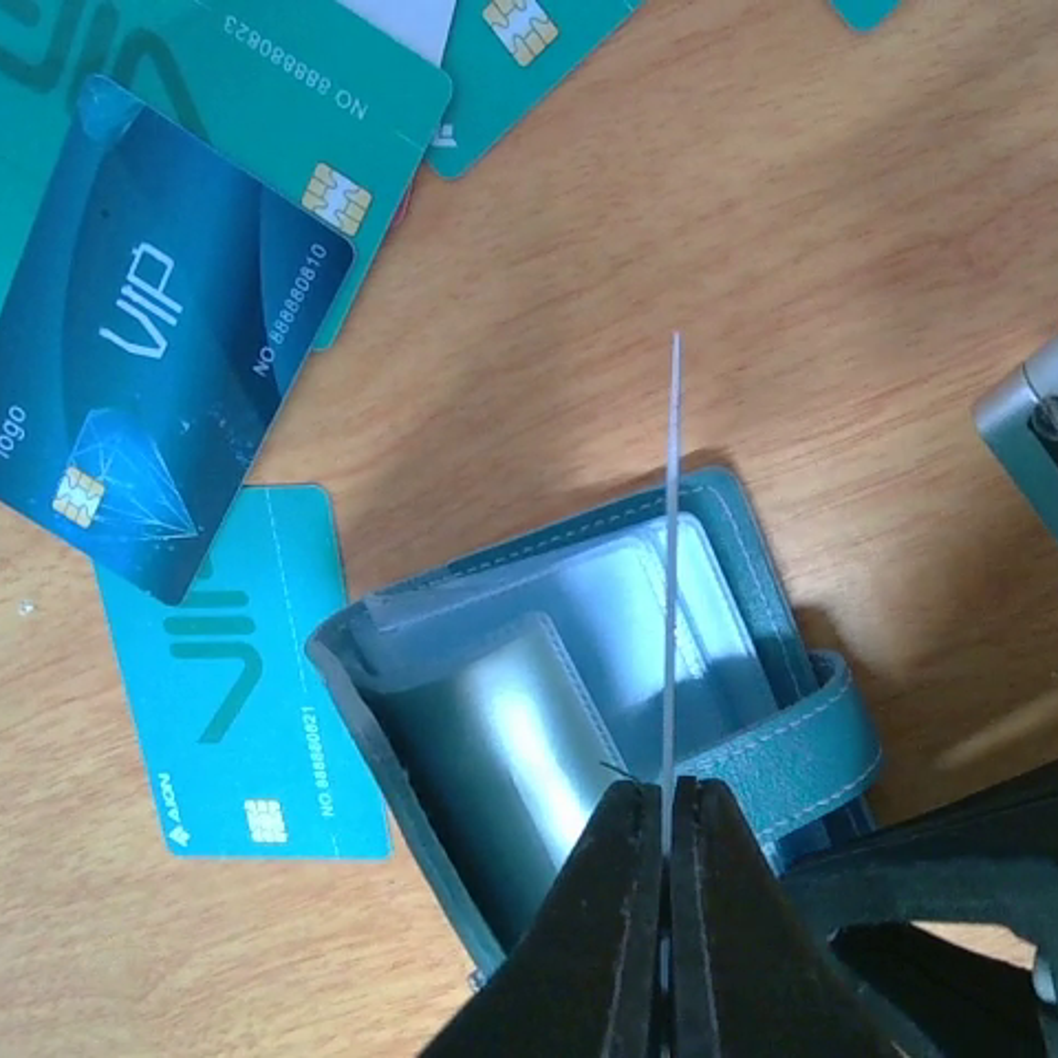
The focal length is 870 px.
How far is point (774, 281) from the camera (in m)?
0.147
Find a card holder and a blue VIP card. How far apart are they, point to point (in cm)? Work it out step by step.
Card holder: at (494, 682), depth ≈ 13.8 cm
Blue VIP card: at (170, 296), depth ≈ 15.6 cm
Difference across the image ≈ 9.2 cm
Depth difference = 15.6 - 13.8 = 1.8 cm
Distance = √(difference across the image² + depth difference²) = √(9.2² + 1.8²) = 9.4 cm
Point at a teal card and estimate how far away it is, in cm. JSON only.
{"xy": [514, 49], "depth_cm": 14.0}
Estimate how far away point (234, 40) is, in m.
0.143
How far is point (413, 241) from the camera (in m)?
0.151
